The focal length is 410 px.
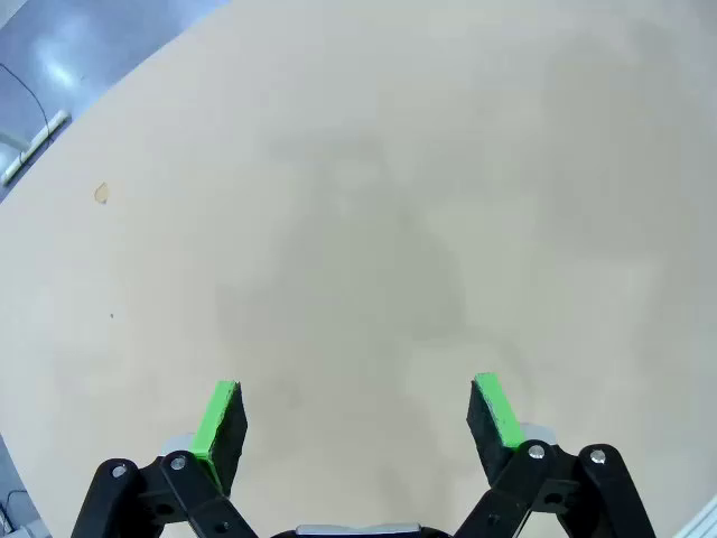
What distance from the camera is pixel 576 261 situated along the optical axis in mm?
241

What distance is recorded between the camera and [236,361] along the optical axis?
0.849 ft

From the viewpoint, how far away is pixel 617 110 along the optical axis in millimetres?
248

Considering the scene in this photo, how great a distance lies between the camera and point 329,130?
27.0cm

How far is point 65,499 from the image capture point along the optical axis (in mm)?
263

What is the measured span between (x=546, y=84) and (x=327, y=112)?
16.4cm

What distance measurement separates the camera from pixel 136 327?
0.270 meters

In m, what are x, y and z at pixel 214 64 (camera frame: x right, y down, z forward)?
(-0.118, -0.175, 0.290)

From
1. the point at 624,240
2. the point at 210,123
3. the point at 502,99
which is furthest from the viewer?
the point at 210,123

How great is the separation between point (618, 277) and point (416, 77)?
19.9 cm

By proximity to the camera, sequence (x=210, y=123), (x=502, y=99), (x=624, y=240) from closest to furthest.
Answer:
(x=624, y=240) < (x=502, y=99) < (x=210, y=123)

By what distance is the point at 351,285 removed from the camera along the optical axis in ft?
0.840

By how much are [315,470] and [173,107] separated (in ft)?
0.970

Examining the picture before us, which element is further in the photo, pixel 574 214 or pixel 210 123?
pixel 210 123

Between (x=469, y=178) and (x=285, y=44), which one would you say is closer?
(x=469, y=178)

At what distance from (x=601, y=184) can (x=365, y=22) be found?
21.6 centimetres

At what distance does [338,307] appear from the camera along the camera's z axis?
255 mm

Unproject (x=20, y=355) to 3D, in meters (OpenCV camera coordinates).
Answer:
(-0.319, 0.075, 0.283)

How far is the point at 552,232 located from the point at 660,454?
0.609ft

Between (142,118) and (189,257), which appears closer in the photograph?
(189,257)

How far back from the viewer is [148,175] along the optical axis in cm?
28.4

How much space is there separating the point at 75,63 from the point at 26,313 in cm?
187.7

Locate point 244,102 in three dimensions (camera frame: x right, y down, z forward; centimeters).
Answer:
(-8.6, -13.2, 28.1)
